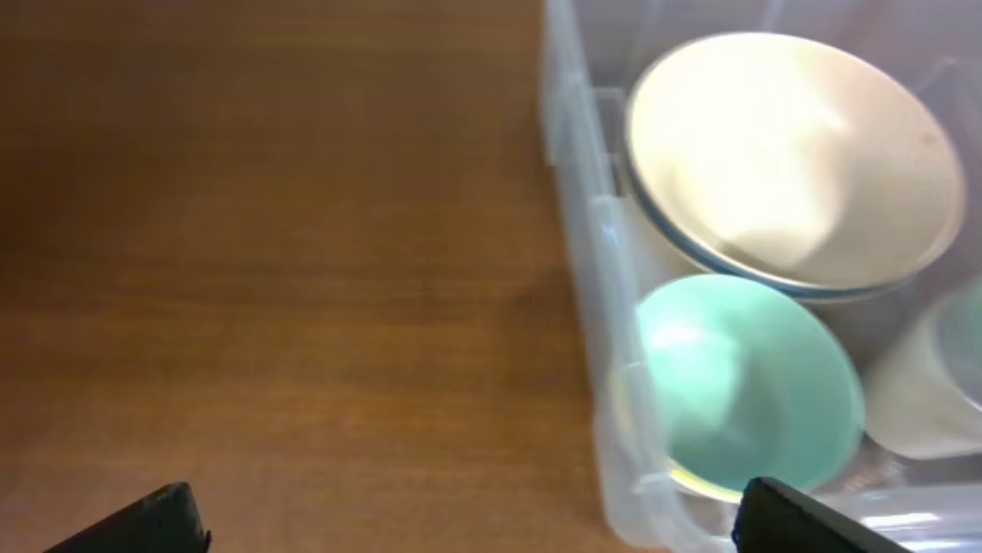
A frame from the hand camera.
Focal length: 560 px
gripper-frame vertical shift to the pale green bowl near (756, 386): 111 mm down
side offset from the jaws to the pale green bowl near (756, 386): 165 mm right
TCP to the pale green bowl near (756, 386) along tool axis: 205 mm
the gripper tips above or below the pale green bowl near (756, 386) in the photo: below
